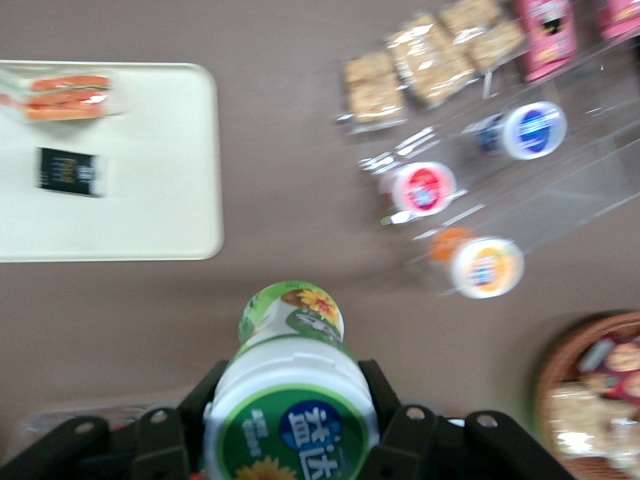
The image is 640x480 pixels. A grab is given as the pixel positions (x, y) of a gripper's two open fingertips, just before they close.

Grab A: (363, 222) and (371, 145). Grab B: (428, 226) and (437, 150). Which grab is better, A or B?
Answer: B

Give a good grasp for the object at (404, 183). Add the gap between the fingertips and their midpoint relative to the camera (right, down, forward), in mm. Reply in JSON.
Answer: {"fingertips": [[406, 221], [422, 153]], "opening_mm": 75, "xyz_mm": [98, -57, 418]}

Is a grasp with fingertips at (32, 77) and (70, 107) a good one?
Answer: Yes

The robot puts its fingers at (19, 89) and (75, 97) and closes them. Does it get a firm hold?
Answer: Yes

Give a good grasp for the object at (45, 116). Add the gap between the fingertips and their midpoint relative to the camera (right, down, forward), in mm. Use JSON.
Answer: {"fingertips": [[22, 87], [71, 125]], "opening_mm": 65, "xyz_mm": [-326, -157, 449]}

